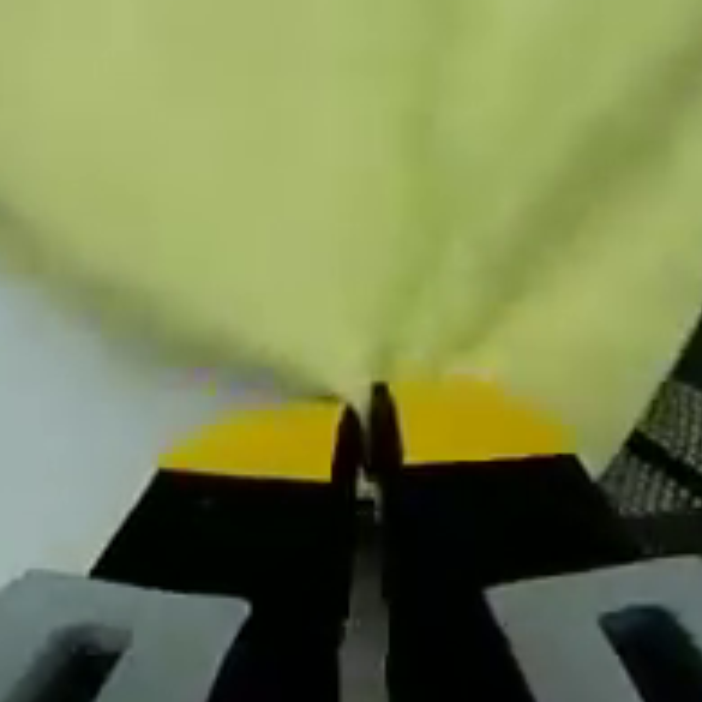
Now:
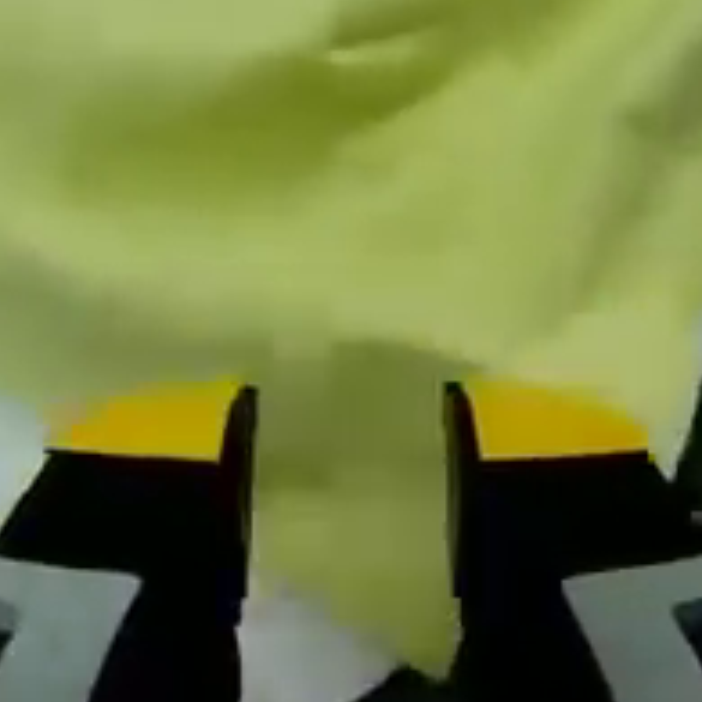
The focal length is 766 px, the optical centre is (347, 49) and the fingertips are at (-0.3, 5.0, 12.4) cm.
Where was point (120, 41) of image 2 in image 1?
out of view
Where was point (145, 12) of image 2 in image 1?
out of view
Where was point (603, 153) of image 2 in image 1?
[614, 95]
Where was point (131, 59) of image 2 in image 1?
out of view
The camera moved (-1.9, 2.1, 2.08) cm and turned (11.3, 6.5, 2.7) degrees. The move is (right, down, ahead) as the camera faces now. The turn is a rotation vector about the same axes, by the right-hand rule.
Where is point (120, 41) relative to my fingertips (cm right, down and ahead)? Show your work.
Match in image 1: out of view, so can't triangulate
Estimated depth ≈ 18.9 cm
Right of the camera ≈ -5.8 cm
Down from the camera ≈ -0.2 cm
From the fingertips = (right, down, depth) - fingertips = (-5.8, -0.2, 18.9) - (-0.3, 5.0, 12.4) = (-5.5, -5.2, 6.5) cm
If I closed now, would that point be between the fingertips? no
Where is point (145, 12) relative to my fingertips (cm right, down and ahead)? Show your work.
Match in image 1: out of view, so can't triangulate
Estimated depth ≈ 20.0 cm
Right of the camera = (x - centre x) * depth / focal length = (145 - 347) * 20.0 / 766 = -5.3 cm
Down from the camera = (y - centre y) * depth / focal length = (12 - 49) * 20.0 / 766 = -1.0 cm
From the fingertips = (right, down, depth) - fingertips = (-5.3, -1.0, 20.0) - (-0.3, 5.0, 12.4) = (-5.0, -6.0, 7.6) cm
If I closed now, would that point be between the fingertips? no
